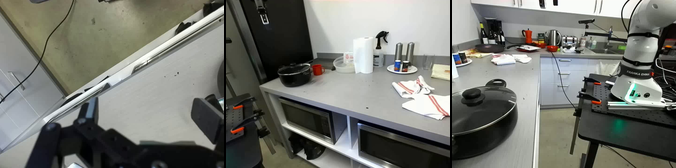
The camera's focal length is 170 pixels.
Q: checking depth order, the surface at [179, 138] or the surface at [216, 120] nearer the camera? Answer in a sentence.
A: The surface at [216, 120] is nearer the lens.
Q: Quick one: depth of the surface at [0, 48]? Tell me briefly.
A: Estimated at 146 cm.
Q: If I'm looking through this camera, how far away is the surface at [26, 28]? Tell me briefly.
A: 179 cm from the camera.
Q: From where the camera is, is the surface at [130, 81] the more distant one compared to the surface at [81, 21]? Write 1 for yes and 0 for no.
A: 0
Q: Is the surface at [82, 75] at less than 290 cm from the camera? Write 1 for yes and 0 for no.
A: 1
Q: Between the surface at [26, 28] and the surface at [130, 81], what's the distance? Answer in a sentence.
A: It's about 163 cm.
